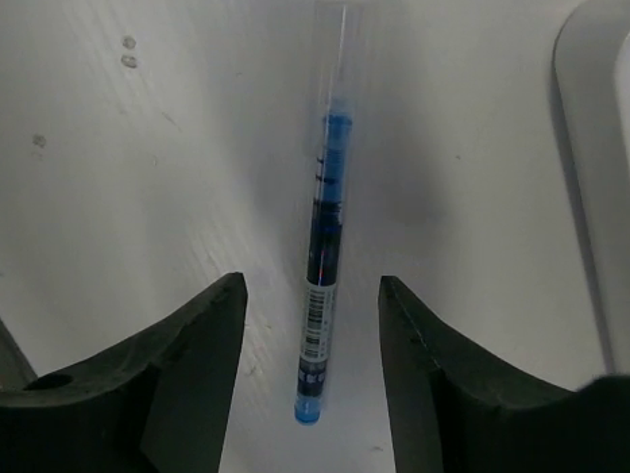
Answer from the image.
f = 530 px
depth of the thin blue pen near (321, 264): 16.9 centimetres from the camera.
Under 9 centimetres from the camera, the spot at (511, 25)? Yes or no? no
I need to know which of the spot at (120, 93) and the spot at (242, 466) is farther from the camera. The spot at (242, 466) is farther.
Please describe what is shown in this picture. A blue pen in clear packaging with a barcode lies on a pale surface between two black gripper fingers, with part of a light grey object visible at the right edge.
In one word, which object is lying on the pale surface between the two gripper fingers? Pen
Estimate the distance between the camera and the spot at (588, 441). It's about 3.4 centimetres away.
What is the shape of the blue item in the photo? Long, thin and cylindrical
